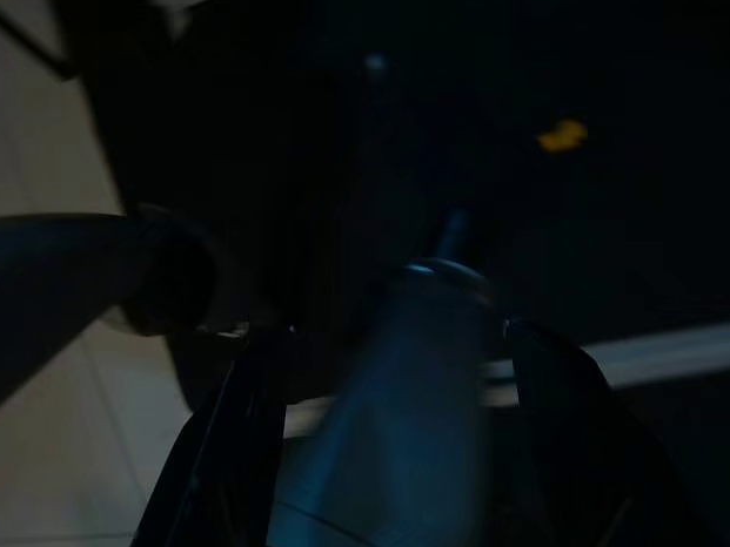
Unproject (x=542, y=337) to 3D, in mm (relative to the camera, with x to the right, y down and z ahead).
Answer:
(37, 13, 100)

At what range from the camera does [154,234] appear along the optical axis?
13.40 inches

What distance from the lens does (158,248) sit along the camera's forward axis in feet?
1.113

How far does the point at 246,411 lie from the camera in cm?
7.8

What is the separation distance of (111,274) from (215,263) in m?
0.126

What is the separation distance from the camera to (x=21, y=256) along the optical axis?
235mm

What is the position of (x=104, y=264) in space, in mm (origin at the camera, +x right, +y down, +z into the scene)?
(-158, -5, 286)

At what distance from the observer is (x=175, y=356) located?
743 millimetres

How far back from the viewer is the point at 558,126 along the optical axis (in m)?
0.553

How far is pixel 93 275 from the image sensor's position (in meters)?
0.277

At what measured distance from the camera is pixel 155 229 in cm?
34.4

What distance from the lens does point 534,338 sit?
10.2cm

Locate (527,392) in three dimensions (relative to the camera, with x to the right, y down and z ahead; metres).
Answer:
(0.034, 0.025, 0.099)
